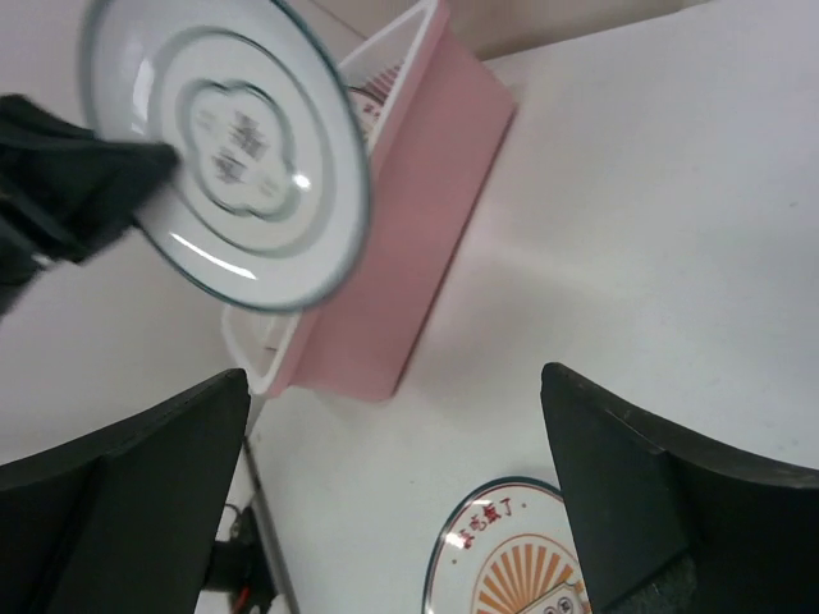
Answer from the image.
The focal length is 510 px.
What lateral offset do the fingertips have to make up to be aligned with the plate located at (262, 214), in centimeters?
7.4 centimetres to the left to line up with the plate located at (262, 214).
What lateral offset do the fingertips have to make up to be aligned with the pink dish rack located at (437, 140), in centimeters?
3.2 centimetres to the right to line up with the pink dish rack.
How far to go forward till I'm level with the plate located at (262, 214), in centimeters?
The plate located at (262, 214): 13.4 centimetres.
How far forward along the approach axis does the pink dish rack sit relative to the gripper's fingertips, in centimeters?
37.8 centimetres in the pointing direction.
